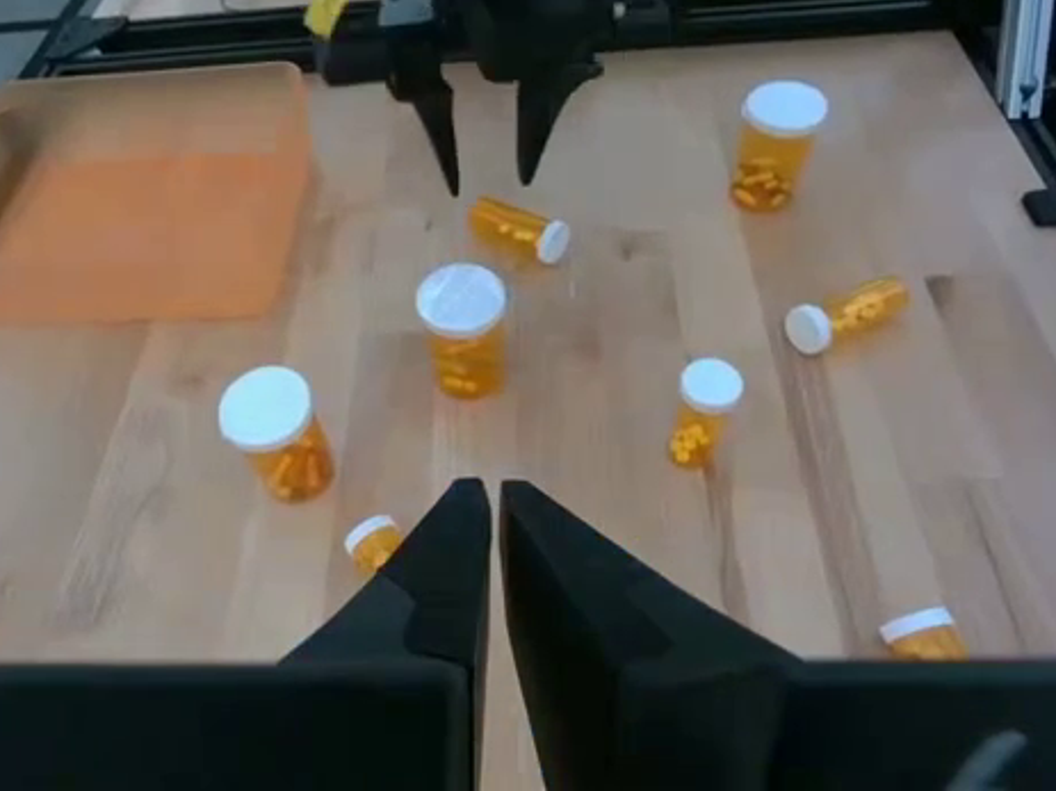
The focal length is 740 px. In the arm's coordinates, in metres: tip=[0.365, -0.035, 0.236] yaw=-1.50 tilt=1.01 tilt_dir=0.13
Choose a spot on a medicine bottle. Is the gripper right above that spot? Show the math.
Medicine bottle: pixel (267, 418)
Going straight down, the gripper lands: below the image
Error right in the image ~ -0.102 m
Error up in the image ~ 0.147 m
Image right, in the arm's axes = (cos(yaw), sin(yaw)) = (cos(-1.50), sin(-1.50)) = (0.071, -0.997)
Image up, in the arm's axes = (-sin(yaw), cos(yaw)) = (0.997, 0.071)
Move = error right * image right + error up * image up = -0.102 * (0.071, -0.997) + 0.147 * (0.997, 0.071) = (0.139, 0.112) m
Target = tip + move = (0.365, -0.035) + (0.139, 0.112) = (0.504, 0.077) m
Distance to move = sqrt(0.139**2 + 0.112**2) = 0.179 m
Lined up (within 0.02 m)? 0.179 >= 0.02, so no
